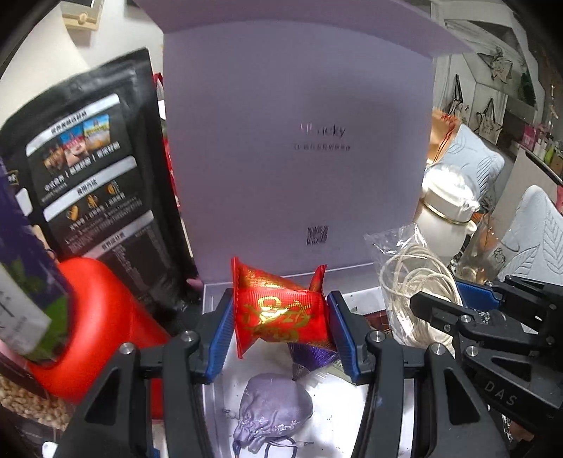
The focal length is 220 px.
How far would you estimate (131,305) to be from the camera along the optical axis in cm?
10.3

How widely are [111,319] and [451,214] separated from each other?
0.968ft

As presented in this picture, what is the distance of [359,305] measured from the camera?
239 mm

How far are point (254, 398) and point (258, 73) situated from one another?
240 millimetres

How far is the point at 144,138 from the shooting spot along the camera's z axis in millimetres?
126

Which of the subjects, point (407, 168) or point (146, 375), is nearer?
point (146, 375)

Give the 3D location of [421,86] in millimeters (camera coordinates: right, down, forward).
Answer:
(118, -127, 118)

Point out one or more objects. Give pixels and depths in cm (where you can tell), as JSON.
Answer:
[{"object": "open lilac box", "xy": [299, 141], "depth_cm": 14.0}, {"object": "lilac drawstring pouch", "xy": [274, 409], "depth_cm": 13.4}, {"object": "red container", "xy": [102, 324]}, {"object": "black snack pouch", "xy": [84, 169]}]

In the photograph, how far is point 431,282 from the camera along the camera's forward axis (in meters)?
0.126

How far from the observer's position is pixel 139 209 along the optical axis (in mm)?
145

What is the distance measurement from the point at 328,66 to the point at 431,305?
0.170 metres

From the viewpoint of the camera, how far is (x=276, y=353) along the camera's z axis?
0.655ft

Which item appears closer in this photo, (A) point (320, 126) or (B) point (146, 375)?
(B) point (146, 375)

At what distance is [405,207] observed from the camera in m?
0.187

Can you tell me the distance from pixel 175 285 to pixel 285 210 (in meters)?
0.141

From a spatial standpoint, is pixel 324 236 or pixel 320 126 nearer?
pixel 320 126

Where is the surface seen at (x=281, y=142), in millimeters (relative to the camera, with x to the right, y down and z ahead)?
(1, -66, 139)

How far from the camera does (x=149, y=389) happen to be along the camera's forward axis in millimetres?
57
